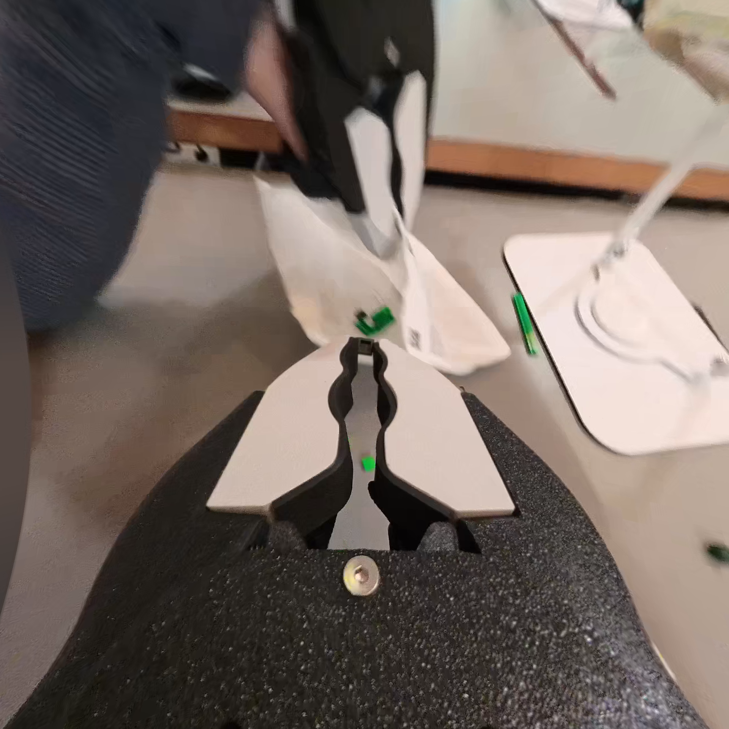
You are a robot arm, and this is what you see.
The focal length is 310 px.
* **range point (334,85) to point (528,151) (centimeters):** 31.4
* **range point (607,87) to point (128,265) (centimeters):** 64.6
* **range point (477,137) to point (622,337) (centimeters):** 25.3
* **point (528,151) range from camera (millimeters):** 333
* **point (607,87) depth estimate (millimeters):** 428
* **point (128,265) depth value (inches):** 10.8
